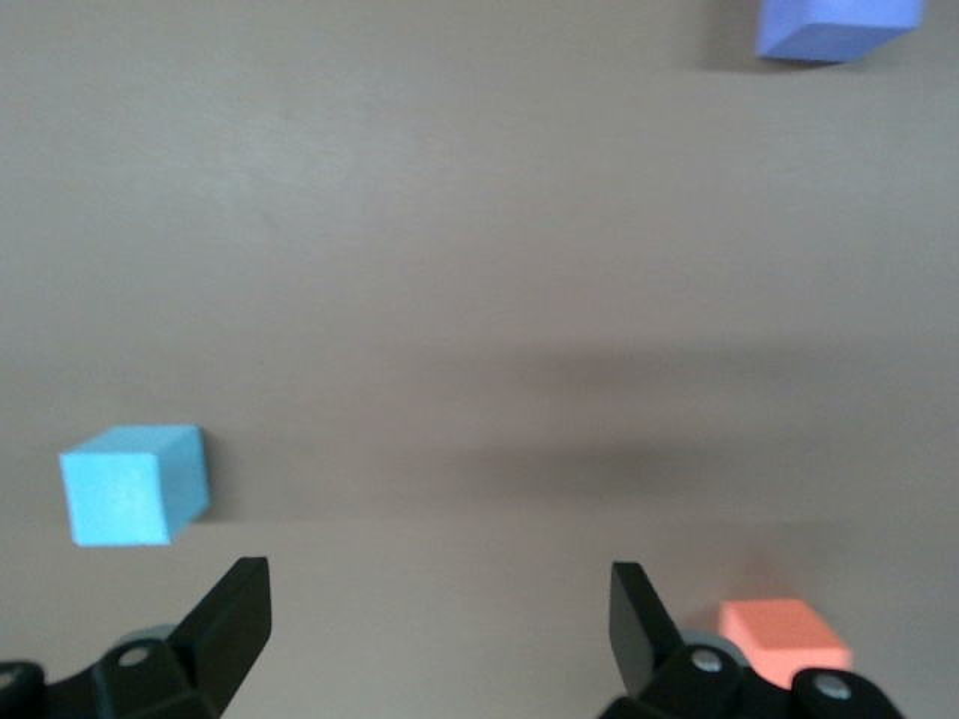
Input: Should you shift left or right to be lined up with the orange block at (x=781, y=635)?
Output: Right
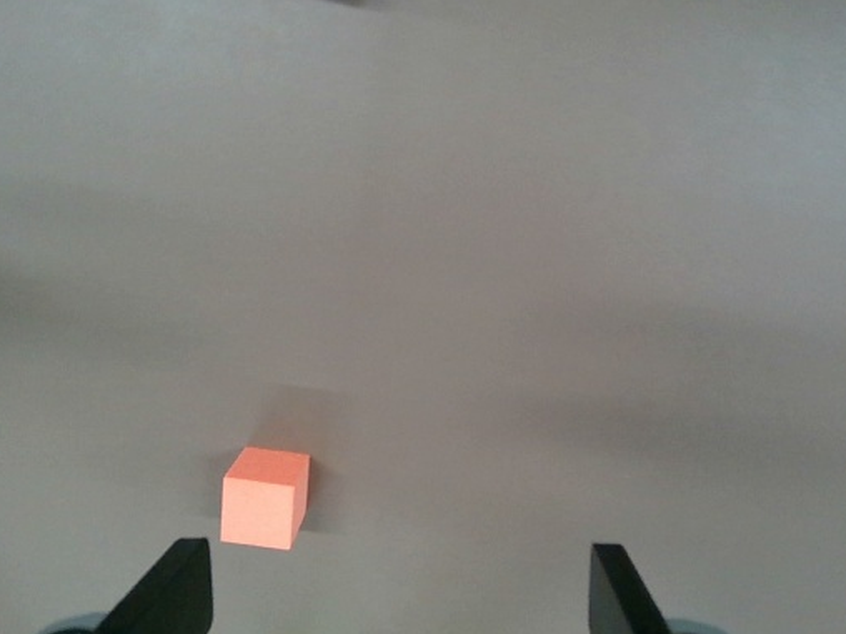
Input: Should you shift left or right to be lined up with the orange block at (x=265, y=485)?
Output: Left
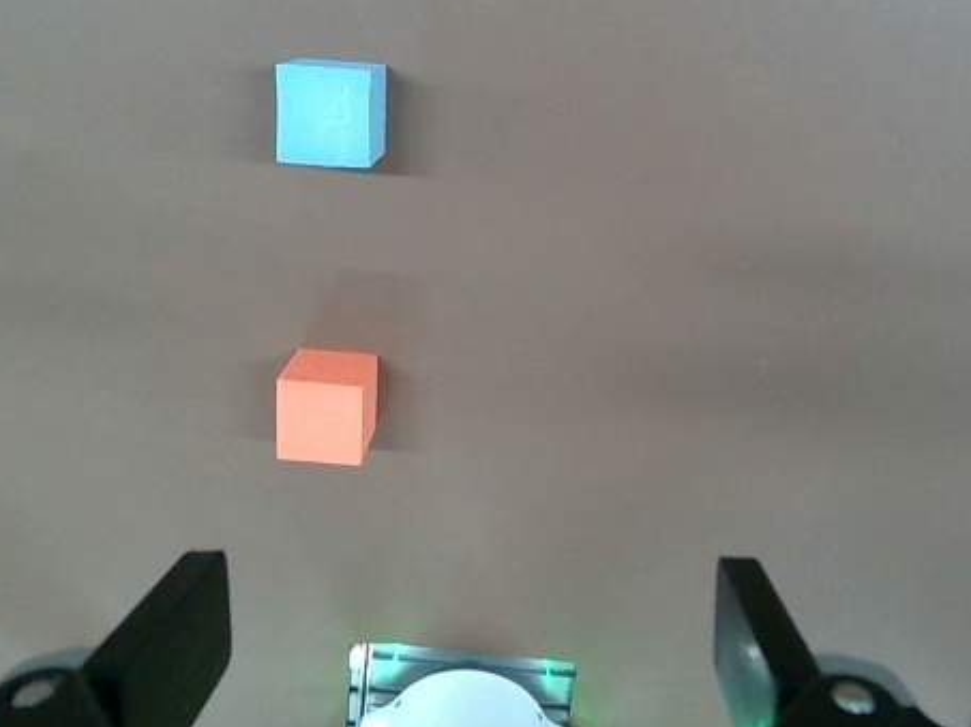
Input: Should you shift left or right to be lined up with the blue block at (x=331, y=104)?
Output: Left
